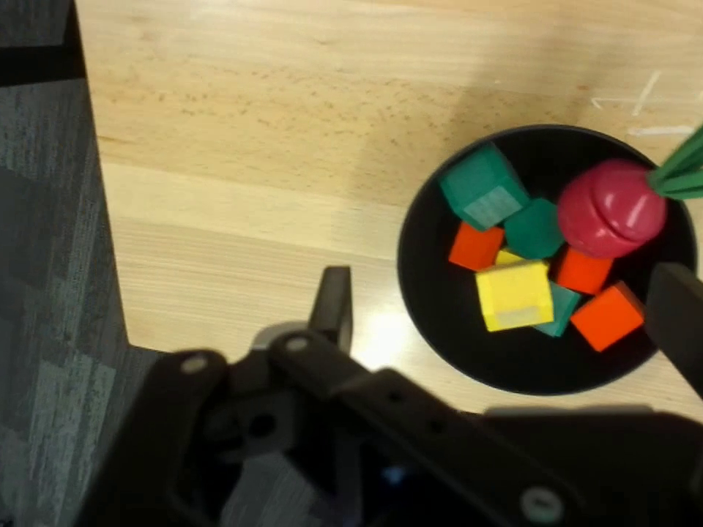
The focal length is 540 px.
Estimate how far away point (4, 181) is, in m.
1.50
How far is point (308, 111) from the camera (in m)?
0.37
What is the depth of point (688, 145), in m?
0.24
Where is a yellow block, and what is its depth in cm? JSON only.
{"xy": [515, 297], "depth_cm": 31.5}
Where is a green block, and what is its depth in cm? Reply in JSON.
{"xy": [482, 189], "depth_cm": 29.5}
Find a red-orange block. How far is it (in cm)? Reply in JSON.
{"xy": [606, 319], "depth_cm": 33.5}
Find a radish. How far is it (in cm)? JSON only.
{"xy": [613, 200], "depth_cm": 27.7}
